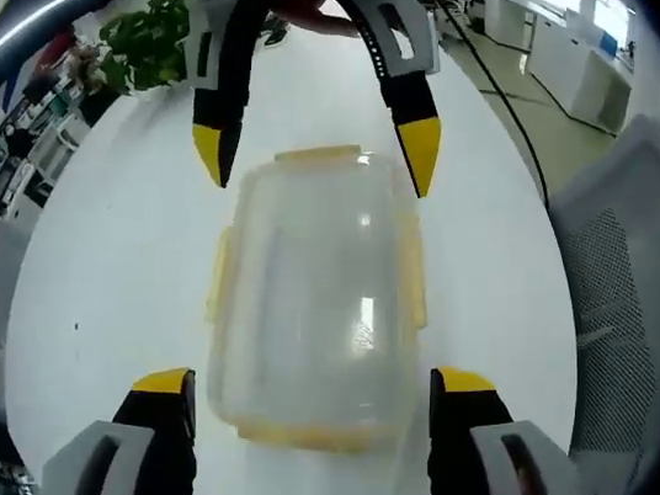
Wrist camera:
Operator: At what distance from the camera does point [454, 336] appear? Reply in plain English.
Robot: Looking through the camera, point [454, 336] is about 17.2 centimeters away.
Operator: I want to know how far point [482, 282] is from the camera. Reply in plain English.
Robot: Point [482, 282] sits 18.6 centimeters from the camera.
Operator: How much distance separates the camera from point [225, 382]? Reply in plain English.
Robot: The camera is separated from point [225, 382] by 18.0 centimeters.
